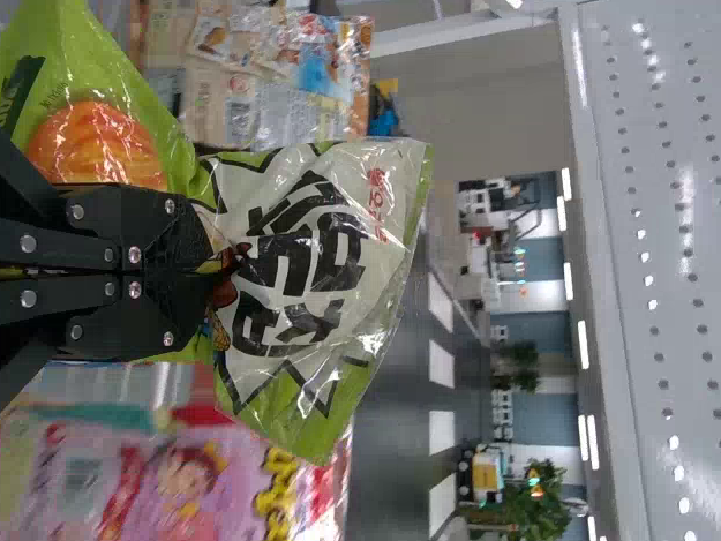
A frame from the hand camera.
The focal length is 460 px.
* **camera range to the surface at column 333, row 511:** 0.30 meters
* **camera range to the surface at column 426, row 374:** 5.55 meters
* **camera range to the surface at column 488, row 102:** 1.84 meters
